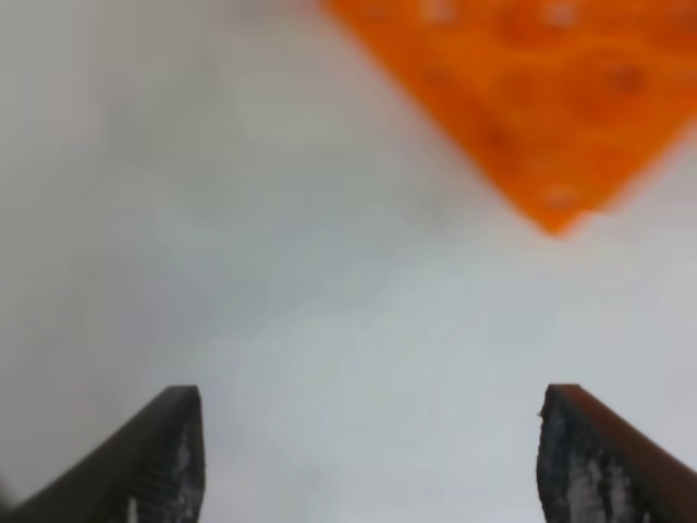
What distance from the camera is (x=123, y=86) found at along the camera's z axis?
0.266 meters

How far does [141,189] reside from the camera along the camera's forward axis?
0.259m

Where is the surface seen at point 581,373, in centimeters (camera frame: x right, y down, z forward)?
(8.5, 4.1, 24.6)

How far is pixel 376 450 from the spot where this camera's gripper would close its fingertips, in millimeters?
127

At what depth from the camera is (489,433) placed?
242 millimetres

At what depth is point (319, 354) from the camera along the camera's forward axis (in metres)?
0.249

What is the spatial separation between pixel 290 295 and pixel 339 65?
0.308 feet

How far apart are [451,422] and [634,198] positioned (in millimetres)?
112

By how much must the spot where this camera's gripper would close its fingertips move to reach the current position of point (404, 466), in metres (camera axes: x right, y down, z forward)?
(0.017, 0.044, 0.121)

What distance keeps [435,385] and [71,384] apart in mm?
134

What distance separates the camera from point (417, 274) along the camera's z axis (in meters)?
0.250

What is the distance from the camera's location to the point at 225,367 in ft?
0.820

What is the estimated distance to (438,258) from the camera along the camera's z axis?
252 mm

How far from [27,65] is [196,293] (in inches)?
4.48

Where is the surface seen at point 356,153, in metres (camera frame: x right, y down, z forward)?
(0.002, -0.043, 0.262)

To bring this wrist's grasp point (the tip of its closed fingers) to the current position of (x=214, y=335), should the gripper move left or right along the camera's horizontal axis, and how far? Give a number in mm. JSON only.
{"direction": "left", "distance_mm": 54}

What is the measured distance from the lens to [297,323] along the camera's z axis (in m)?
0.252

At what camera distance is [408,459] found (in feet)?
0.790

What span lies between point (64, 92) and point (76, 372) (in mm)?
110

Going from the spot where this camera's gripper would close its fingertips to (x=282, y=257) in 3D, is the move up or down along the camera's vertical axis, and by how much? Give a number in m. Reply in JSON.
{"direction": "up", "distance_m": 0.032}

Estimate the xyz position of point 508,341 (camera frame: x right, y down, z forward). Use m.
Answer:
(0.059, 0.030, 0.248)

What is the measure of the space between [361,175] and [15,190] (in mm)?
133
